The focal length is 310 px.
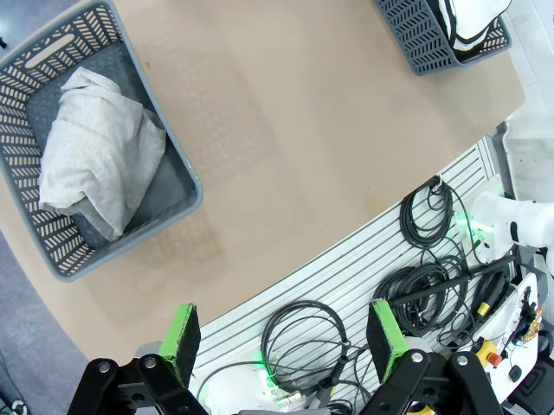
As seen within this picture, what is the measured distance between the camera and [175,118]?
0.44 meters

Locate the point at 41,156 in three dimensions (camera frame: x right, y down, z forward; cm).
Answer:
(-36.8, -8.0, 38.6)

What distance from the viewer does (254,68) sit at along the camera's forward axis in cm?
46.1

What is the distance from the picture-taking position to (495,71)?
583 mm

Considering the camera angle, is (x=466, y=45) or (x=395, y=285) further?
(x=395, y=285)

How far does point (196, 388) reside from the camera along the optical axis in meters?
0.64

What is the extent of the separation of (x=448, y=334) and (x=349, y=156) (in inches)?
27.45

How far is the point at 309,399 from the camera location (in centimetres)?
68.6

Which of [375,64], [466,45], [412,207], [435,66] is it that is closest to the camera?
[466,45]

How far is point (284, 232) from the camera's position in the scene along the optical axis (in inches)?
19.92

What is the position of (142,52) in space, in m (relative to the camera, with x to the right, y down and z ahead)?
(-0.211, -0.245, 0.417)

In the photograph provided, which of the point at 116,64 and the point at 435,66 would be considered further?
the point at 435,66

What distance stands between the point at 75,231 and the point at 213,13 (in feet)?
1.35

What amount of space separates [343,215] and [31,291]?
4.989 feet

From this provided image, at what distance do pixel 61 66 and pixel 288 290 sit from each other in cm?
61.8

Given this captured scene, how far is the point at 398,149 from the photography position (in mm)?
537

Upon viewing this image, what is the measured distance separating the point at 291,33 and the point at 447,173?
537mm

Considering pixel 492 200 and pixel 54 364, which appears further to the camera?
pixel 54 364

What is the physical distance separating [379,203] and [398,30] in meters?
0.33

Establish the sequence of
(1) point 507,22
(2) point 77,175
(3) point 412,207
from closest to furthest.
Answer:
(2) point 77,175 → (3) point 412,207 → (1) point 507,22

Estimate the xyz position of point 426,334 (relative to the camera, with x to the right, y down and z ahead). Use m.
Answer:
(0.435, 0.366, 0.787)

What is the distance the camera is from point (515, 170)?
1.61 m

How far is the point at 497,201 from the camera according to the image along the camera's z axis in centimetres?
70.7
